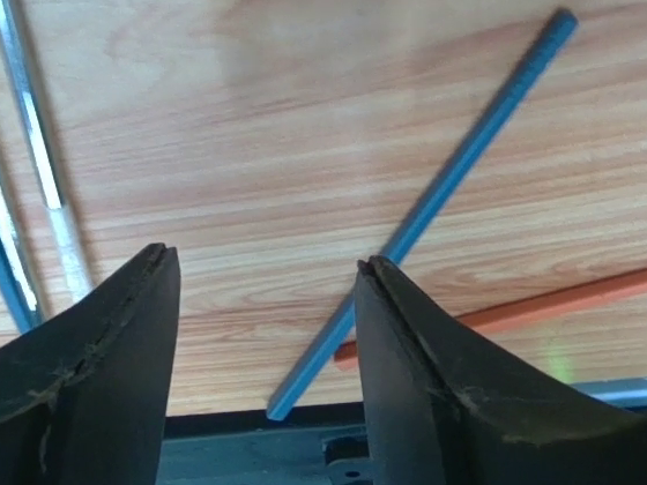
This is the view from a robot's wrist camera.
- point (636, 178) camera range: 200 millimetres.
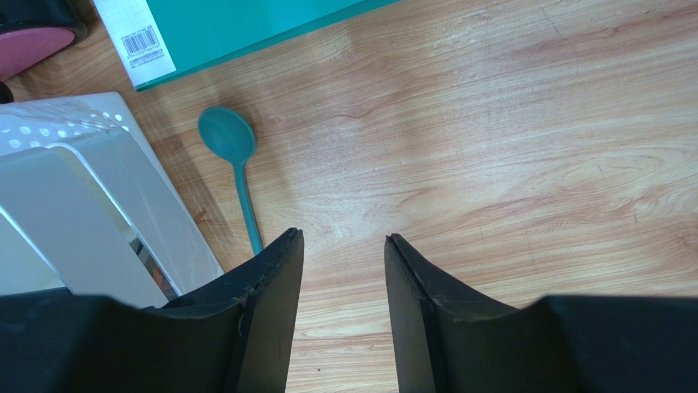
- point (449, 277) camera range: 95 millimetres.
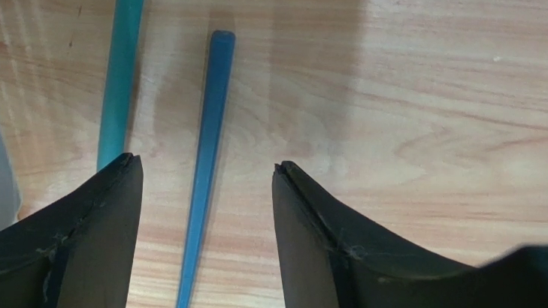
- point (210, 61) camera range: 143 millimetres.
